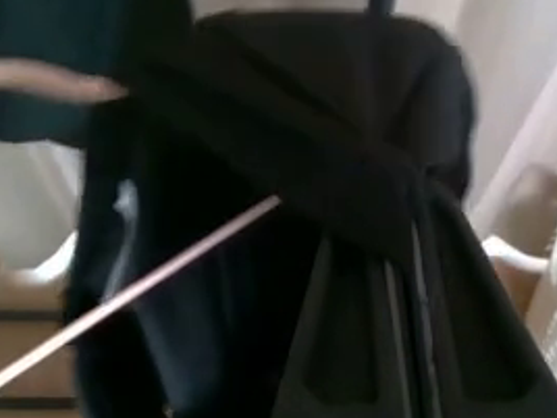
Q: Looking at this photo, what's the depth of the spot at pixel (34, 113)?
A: approx. 64.3 centimetres
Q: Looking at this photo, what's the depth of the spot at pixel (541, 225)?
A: approx. 123.8 centimetres
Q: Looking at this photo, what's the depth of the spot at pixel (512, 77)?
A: approx. 85.7 centimetres
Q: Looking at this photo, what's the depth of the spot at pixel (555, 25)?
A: approx. 75.3 centimetres
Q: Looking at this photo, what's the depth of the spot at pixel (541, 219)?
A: approx. 122.5 centimetres
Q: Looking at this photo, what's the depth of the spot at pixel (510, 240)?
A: approx. 132.5 centimetres
